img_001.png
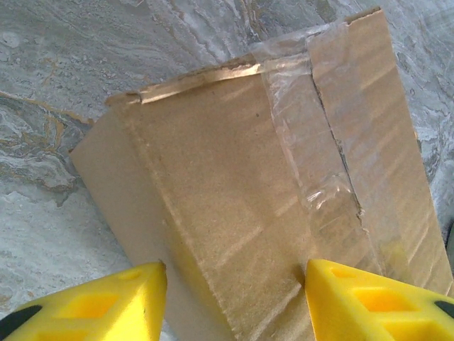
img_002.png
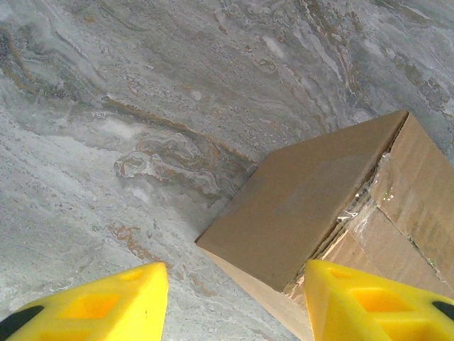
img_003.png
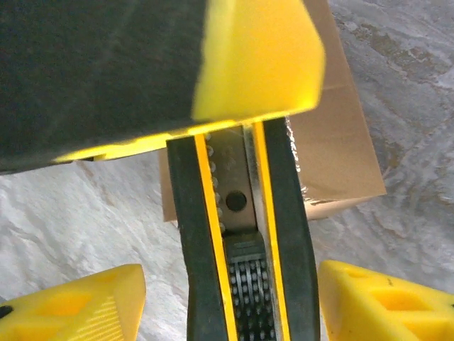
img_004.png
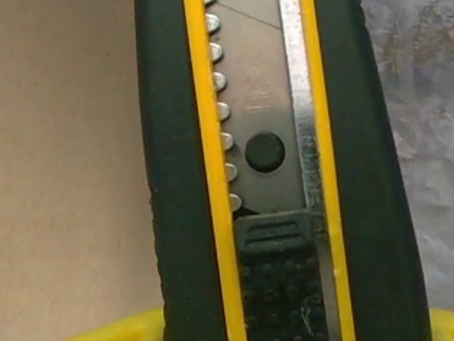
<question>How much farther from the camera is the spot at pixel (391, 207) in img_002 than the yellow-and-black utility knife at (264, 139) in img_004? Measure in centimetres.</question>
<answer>6.9 cm</answer>
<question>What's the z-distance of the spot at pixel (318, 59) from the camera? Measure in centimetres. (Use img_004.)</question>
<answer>7.5 cm</answer>
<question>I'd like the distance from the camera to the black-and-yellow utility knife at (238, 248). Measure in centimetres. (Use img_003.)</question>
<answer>7.4 cm</answer>
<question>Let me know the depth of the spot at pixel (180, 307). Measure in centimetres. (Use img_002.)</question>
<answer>27.1 cm</answer>
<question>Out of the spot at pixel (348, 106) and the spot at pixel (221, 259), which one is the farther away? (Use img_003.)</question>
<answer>the spot at pixel (348, 106)</answer>
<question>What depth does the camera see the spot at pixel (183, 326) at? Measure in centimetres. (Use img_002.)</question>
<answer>27.1 cm</answer>
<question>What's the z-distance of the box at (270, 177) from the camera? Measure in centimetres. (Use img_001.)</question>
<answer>8.6 cm</answer>
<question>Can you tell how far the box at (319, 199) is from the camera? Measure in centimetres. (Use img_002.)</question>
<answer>16.0 cm</answer>
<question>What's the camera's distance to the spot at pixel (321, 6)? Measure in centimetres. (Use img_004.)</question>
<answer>7.4 cm</answer>
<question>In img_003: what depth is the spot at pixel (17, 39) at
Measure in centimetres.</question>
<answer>3.9 cm</answer>
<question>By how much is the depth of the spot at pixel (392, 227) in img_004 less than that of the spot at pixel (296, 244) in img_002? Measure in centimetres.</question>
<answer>7.1 cm</answer>
